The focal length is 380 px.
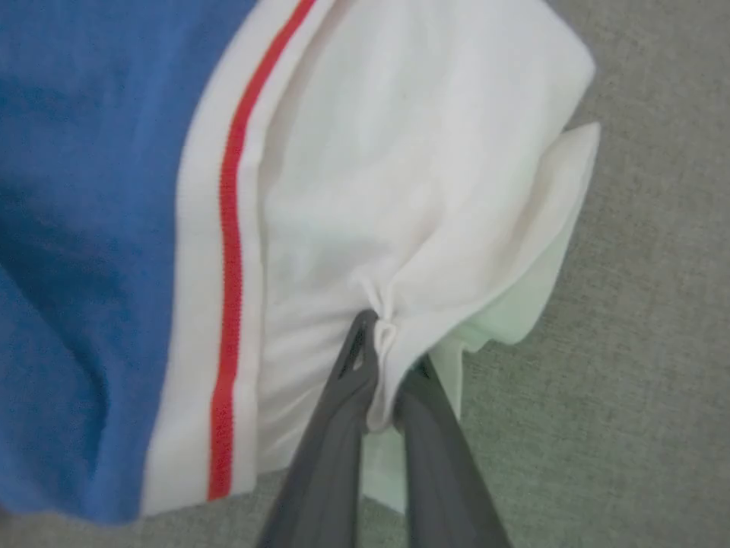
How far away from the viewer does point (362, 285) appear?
0.10m

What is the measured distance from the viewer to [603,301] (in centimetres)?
10.9

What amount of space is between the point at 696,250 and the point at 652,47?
0.07 metres

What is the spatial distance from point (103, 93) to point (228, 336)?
6.9 cm

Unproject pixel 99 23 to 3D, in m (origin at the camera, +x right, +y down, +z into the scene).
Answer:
(-0.069, -0.064, 0.096)

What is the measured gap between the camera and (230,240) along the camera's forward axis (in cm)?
9.4

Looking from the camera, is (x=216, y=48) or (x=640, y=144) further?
(x=640, y=144)

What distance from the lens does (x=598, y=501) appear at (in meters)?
0.11

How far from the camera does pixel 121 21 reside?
0.10 m

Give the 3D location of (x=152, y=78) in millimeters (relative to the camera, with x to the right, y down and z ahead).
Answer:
(-53, -49, 95)

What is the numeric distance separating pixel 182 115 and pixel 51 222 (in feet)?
0.14

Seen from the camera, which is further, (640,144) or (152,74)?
(640,144)

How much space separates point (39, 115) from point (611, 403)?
0.17 meters

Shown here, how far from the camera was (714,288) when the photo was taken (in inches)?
4.53

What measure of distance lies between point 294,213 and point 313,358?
37 mm

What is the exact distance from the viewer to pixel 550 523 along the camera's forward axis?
0.10 metres

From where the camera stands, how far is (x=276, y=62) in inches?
3.77

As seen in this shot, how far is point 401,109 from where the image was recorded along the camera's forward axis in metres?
0.10

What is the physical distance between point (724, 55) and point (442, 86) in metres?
0.12

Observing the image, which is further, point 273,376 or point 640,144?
point 640,144

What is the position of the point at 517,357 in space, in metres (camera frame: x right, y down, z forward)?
(0.043, 0.024, 0.105)
